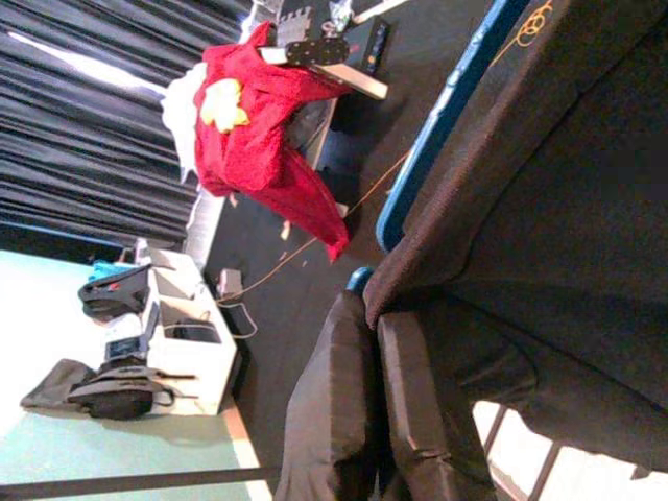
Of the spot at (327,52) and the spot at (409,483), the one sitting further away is the spot at (327,52).
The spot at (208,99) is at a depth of 1.399 meters.
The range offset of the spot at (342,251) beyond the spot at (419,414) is 1.416 meters.
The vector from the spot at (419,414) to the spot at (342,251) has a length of 1.416 meters.
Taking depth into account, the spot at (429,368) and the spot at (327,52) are 1.173 meters apart.
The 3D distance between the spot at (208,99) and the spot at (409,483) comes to 1.507 meters.
